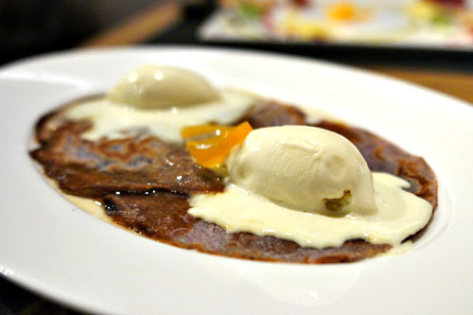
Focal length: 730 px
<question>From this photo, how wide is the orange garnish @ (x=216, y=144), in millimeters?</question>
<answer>17mm</answer>
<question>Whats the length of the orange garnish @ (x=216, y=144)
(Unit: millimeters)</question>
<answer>28mm</answer>
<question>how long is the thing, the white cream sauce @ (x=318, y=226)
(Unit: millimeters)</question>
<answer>92mm</answer>
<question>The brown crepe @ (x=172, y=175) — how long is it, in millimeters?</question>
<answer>170mm</answer>
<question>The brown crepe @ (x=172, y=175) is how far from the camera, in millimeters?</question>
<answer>317mm</answer>
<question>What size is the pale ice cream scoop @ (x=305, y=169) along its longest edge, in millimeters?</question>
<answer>58mm</answer>
